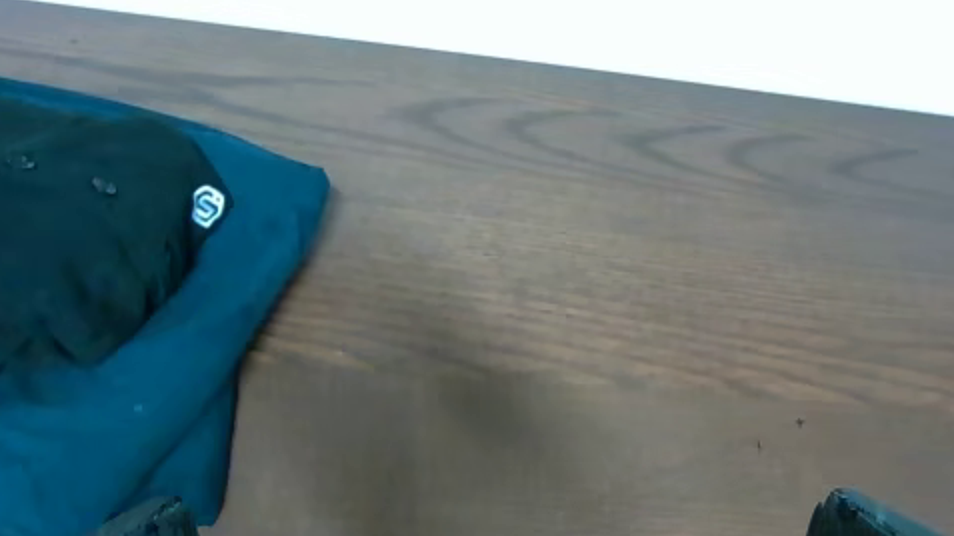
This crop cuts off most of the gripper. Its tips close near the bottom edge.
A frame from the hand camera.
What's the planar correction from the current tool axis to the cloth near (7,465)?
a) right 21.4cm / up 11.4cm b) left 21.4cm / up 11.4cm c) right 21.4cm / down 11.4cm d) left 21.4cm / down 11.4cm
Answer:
d
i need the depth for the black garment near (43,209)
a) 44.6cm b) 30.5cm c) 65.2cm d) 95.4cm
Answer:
b
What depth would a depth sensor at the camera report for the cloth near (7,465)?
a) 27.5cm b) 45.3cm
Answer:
a
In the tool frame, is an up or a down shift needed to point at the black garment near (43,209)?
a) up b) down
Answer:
b
